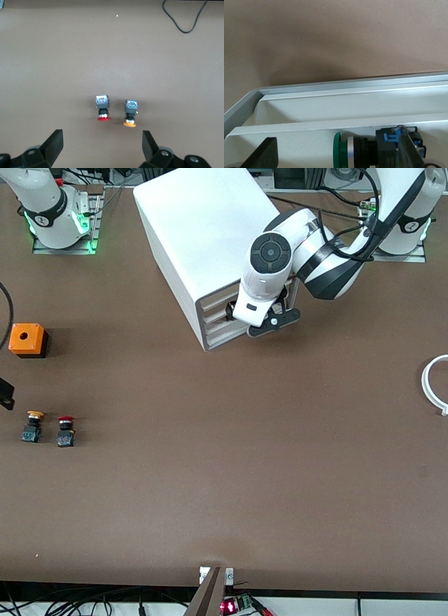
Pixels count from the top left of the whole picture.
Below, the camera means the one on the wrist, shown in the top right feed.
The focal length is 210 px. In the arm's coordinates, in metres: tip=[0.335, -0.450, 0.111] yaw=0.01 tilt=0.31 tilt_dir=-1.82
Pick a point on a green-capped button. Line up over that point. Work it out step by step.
Green-capped button: at (356, 154)
Going straight down, the gripper lands at: (339, 140)
Gap right in the picture ≈ 0.013 m
Gap up in the picture ≈ -0.013 m
Picture right, in the arm's axes = (cos(yaw), sin(yaw)) = (cos(0.01), sin(0.01)) = (1.000, 0.010)
Picture up, in the arm's axes = (-sin(yaw), cos(yaw)) = (-0.010, 1.000)
Move = gap right × picture right + gap up × picture up = 0.013 × (1.000, 0.010) + (-0.013) × (-0.010, 1.000) = (0.013, -0.013) m
New position = tip + move = (0.335, -0.450) + (0.013, -0.013) = (0.348, -0.463) m
Distance to move = √(0.013² + (-0.013)²) = 0.018 m
Lined up before moving (within 0.02 m)? 0.018 < 0.02, so yes
